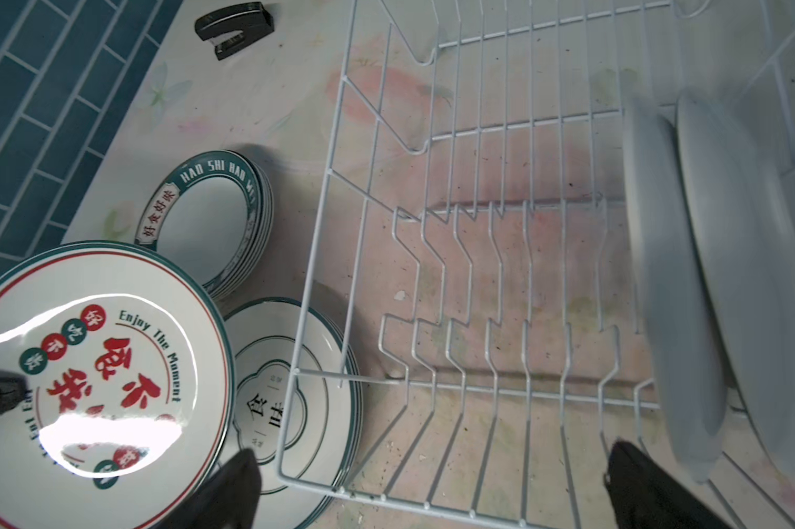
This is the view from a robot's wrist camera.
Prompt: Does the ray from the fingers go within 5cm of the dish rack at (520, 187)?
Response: no

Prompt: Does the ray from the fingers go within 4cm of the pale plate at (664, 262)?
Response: no

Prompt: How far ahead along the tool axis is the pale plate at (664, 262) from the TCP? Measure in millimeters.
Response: ~59mm

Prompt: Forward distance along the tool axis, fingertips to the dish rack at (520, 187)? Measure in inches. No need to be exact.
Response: ~11in

